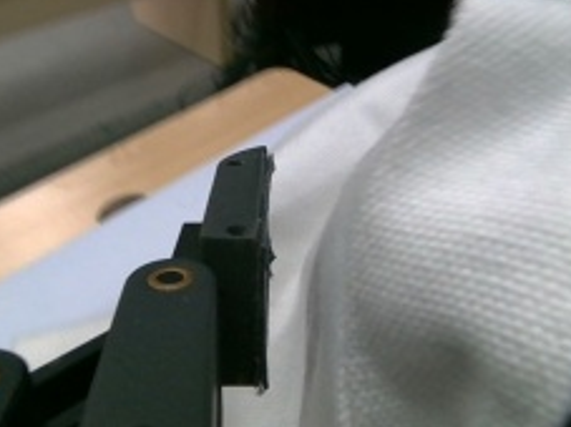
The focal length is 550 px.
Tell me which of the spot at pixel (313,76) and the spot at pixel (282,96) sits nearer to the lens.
The spot at pixel (282,96), it seems.
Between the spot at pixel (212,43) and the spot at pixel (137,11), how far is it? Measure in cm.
Just about 51 cm.
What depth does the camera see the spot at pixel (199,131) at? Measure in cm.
49 cm or so.
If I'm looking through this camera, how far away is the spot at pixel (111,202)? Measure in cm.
It's 43 cm away.
